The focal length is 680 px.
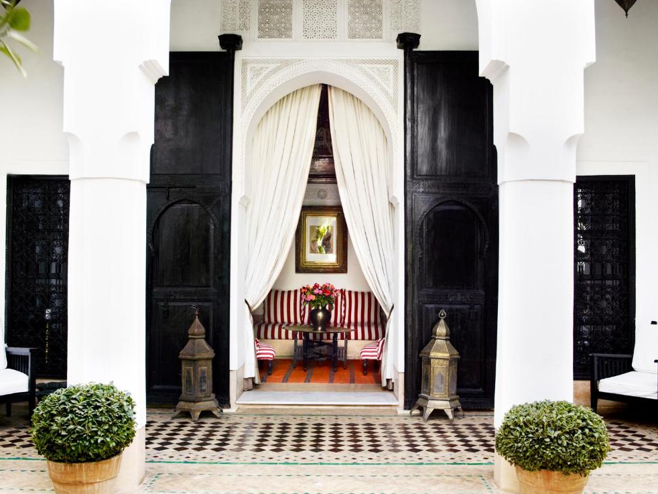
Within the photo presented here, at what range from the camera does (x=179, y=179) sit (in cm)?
716

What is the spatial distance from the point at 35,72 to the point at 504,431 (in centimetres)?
609

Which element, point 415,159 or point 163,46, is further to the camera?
point 415,159

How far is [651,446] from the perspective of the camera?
5.93 metres

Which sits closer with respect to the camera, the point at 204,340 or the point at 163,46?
the point at 163,46

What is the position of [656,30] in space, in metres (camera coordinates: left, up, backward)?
(-3.47, 2.30, -7.31)

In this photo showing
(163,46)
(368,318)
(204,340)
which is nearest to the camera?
(163,46)

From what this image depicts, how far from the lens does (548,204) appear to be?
186 inches

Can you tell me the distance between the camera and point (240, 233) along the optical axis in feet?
23.8

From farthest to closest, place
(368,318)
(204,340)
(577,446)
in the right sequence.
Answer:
(368,318), (204,340), (577,446)

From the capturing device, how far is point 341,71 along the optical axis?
7181 mm

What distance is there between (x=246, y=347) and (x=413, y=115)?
3.07 m

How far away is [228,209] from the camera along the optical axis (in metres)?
7.13

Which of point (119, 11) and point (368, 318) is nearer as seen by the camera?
point (119, 11)

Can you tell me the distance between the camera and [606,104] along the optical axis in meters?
7.29

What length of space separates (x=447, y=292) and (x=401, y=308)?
1.69 feet

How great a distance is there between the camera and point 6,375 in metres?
6.47

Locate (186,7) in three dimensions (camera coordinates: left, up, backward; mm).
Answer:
(1506, 2536, -7243)

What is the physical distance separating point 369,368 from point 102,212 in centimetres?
521

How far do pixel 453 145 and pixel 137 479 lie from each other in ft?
14.7

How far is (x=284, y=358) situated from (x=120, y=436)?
18.8ft

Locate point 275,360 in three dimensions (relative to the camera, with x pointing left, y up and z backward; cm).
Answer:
(76, -163, -976)

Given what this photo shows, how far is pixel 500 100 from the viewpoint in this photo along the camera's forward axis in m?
4.95
